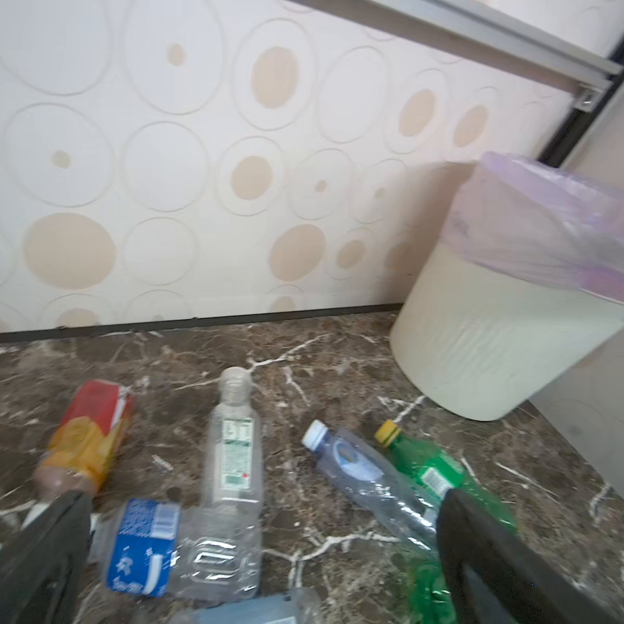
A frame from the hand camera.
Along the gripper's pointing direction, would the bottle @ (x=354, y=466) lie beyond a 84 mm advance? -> Yep.
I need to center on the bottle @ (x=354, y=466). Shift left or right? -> right
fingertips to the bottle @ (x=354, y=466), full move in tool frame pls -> Right: 105 mm, then down: 226 mm, then forward: 208 mm.
